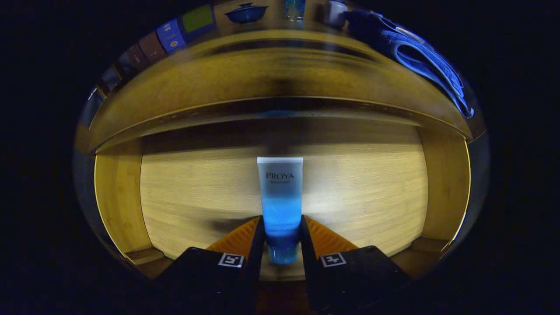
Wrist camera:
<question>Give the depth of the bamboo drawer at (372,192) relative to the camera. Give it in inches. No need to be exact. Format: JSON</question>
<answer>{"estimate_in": 7}</answer>
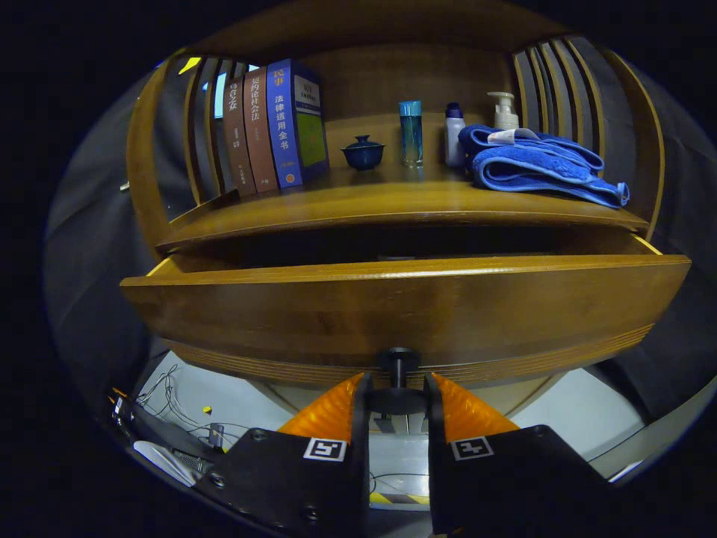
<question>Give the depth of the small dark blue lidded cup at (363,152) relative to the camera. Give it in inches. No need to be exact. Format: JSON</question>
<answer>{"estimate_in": 15}</answer>
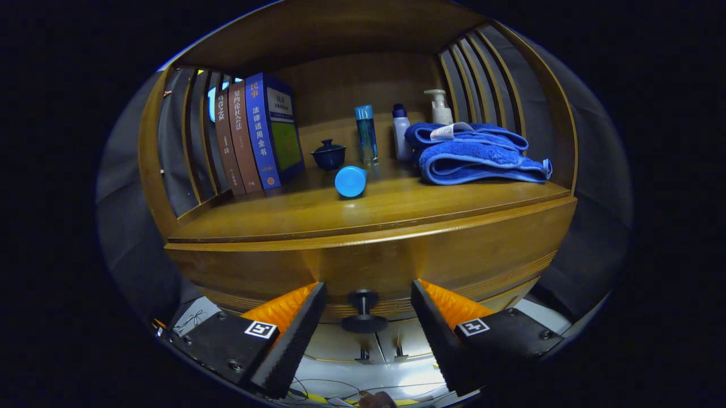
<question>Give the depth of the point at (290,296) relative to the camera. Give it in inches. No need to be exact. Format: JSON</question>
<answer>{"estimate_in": 4}</answer>
